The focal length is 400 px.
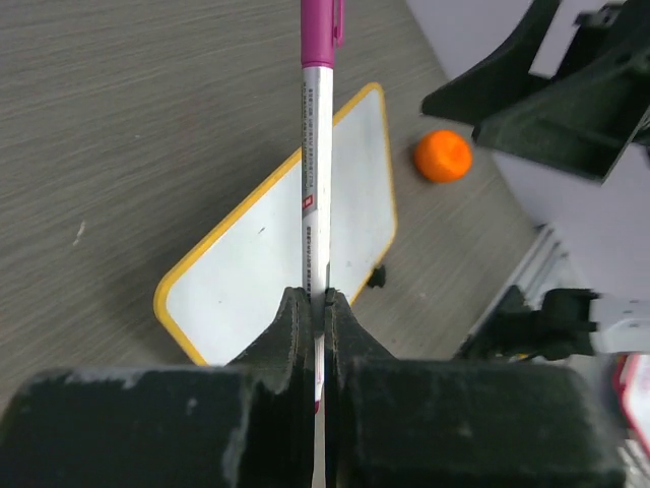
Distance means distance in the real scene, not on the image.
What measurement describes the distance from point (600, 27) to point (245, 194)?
13.37 inches

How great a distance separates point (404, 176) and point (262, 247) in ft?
1.166

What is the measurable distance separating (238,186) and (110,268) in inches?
6.19

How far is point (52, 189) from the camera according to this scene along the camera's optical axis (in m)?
0.345

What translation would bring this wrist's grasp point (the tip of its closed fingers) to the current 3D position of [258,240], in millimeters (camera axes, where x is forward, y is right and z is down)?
(147, -47, -23)

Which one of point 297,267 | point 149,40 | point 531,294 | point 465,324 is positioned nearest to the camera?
point 297,267

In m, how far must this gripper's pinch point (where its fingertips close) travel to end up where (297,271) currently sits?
0.205

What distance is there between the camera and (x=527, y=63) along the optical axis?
0.299 meters

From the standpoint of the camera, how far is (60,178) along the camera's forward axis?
1.149 feet

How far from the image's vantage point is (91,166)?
367mm

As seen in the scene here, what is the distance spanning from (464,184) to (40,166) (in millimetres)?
592

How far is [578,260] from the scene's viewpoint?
2.669 feet

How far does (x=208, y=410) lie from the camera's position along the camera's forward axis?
0.031 m

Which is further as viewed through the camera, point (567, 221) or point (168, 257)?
point (567, 221)

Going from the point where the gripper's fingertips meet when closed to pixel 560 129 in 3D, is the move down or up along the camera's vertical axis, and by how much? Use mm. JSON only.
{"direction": "up", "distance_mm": 85}

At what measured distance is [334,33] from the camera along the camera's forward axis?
139 millimetres

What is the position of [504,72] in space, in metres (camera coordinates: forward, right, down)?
(0.301, 0.136, -0.132)

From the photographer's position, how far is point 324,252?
0.471 feet

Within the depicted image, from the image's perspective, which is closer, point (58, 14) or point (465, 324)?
point (58, 14)

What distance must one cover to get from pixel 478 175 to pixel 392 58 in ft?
0.826

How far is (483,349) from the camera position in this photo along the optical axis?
0.589 metres

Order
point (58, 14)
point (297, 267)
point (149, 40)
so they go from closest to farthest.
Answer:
point (297, 267), point (58, 14), point (149, 40)

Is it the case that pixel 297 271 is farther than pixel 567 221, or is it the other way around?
pixel 567 221

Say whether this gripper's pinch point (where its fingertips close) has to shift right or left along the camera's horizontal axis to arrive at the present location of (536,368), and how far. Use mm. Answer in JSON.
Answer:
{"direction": "right", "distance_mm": 21}

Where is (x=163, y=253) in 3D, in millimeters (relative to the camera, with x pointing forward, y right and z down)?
(383, -157, 7)

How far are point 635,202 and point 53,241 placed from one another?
850 mm

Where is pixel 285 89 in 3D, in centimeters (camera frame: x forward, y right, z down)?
(51.6, -5.2, -20.3)
